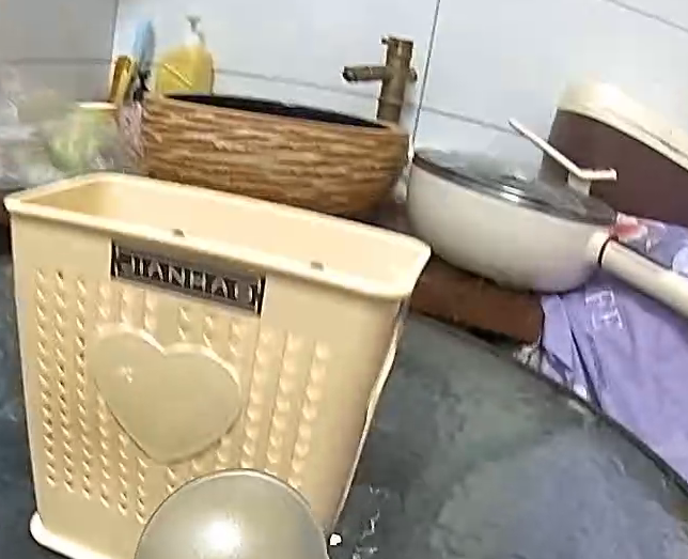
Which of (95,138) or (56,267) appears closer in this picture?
(56,267)

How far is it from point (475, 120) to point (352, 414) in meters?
1.040

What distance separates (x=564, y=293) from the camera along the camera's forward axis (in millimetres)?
808

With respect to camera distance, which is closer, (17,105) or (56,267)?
(56,267)

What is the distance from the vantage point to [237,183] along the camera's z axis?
0.808 metres

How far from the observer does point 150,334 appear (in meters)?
0.209

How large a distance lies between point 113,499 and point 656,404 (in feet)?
2.070

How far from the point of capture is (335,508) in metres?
0.223

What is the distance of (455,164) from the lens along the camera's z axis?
830mm

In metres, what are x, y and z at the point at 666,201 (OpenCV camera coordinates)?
(0.490, -0.137, 0.913)

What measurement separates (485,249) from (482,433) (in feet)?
1.192

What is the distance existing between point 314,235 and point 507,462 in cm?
24.5

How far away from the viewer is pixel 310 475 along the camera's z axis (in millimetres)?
211

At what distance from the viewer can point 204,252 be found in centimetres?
19.5

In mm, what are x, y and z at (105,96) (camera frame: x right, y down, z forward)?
(-449, -375, 1204)

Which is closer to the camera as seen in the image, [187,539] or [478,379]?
[187,539]

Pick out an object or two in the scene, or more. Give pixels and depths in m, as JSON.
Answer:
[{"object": "cream utensil holder", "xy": [204, 367], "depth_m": 0.207}]

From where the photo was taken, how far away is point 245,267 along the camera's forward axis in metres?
0.194
